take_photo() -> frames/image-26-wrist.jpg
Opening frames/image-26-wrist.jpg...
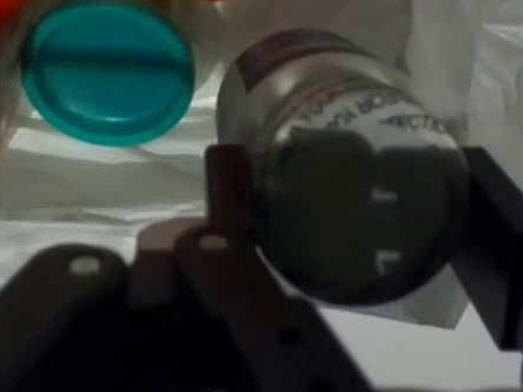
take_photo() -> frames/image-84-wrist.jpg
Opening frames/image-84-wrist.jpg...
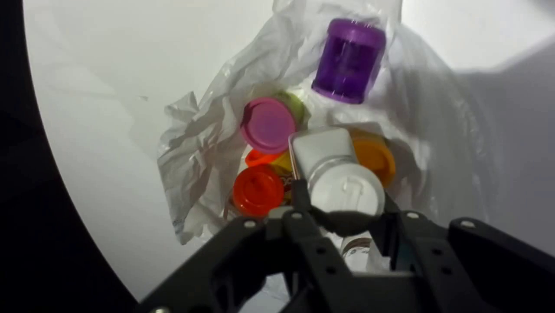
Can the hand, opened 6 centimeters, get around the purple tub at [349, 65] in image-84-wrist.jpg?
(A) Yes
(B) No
A
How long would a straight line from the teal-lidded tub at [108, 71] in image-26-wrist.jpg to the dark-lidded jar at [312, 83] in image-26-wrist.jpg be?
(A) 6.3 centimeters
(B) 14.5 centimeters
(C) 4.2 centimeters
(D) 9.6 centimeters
D
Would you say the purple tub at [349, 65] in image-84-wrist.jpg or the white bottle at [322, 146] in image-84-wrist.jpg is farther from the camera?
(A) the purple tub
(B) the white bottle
A
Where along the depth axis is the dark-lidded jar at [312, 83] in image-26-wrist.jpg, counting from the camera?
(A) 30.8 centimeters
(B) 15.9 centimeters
B
